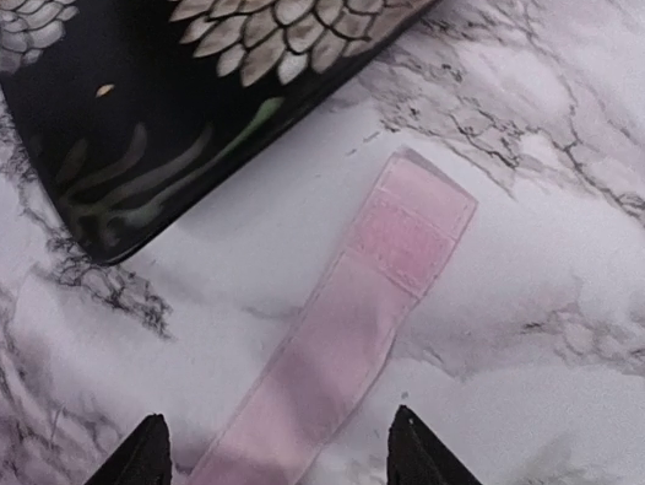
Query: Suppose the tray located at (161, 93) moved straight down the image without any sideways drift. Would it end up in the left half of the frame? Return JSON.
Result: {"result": "yes"}
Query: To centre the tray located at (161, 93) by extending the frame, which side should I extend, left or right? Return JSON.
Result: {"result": "left"}
